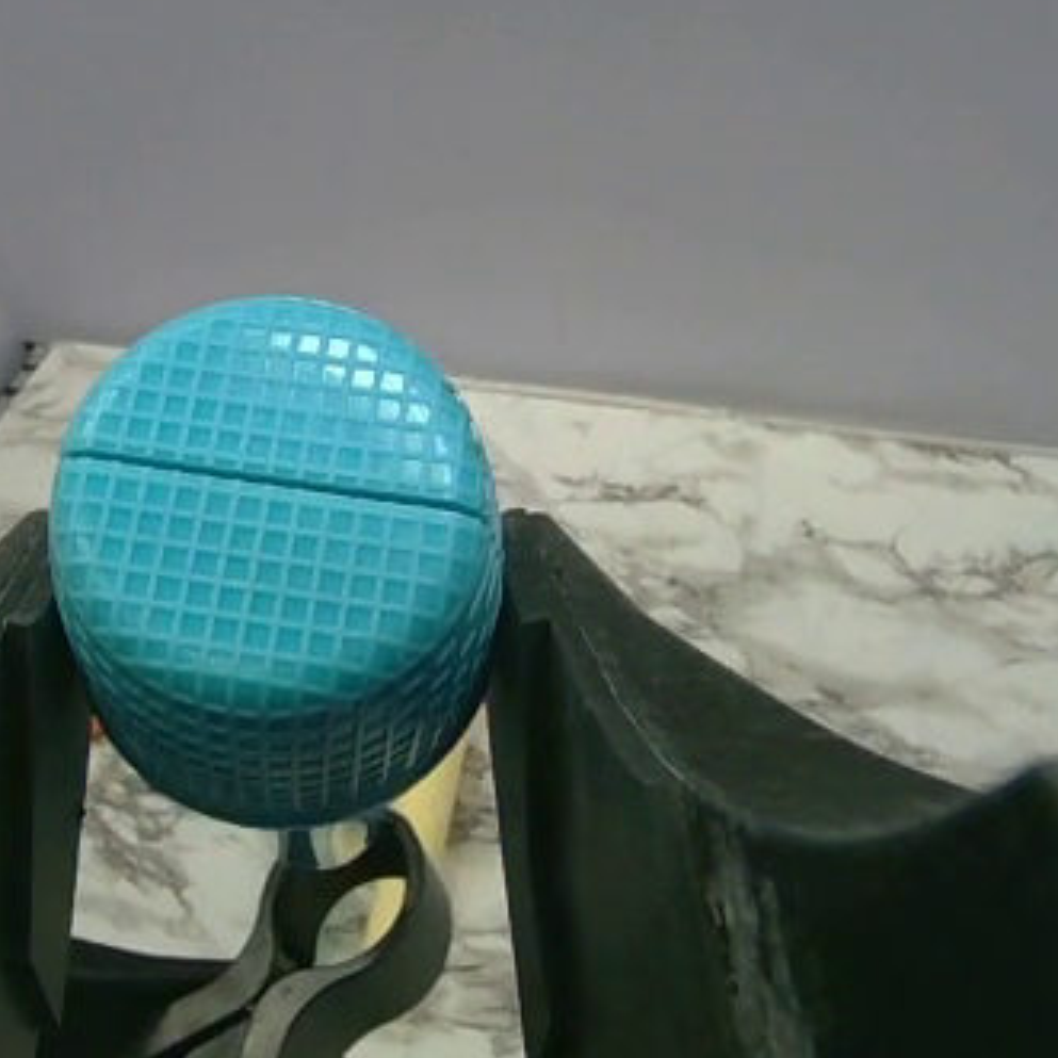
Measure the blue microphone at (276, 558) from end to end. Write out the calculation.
Actual size ≈ 4.9 cm
Edge pixels: (276, 298), (276, 826)
Apparent size = 826 - 298 = 528 px
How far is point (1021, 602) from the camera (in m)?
0.708
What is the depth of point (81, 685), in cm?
12.0
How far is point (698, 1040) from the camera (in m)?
0.063
